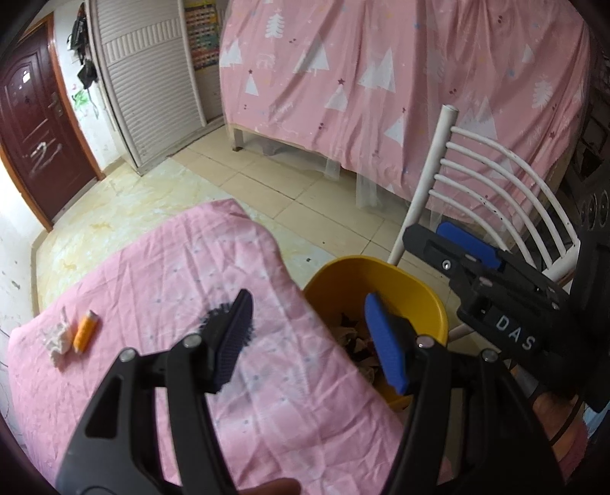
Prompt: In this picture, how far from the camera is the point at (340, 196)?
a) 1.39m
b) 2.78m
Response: a) 1.39m

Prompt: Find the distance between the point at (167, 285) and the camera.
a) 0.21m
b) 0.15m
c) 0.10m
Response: a) 0.21m

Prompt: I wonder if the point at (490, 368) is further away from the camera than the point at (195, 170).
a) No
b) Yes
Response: a) No

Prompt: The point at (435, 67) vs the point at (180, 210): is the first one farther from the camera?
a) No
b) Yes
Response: a) No

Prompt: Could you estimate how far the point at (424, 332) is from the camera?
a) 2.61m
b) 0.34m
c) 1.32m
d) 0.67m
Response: b) 0.34m

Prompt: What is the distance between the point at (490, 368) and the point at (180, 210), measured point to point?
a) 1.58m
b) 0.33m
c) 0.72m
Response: a) 1.58m

